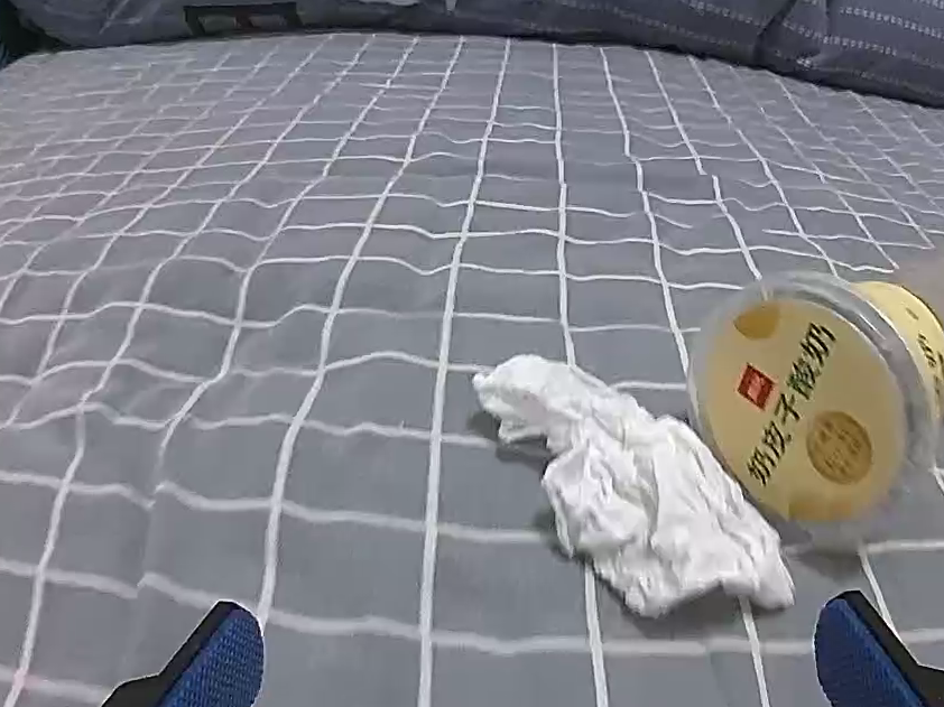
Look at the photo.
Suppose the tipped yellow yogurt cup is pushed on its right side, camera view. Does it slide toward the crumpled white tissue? yes
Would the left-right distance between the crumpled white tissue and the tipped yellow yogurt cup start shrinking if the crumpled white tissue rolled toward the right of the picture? yes
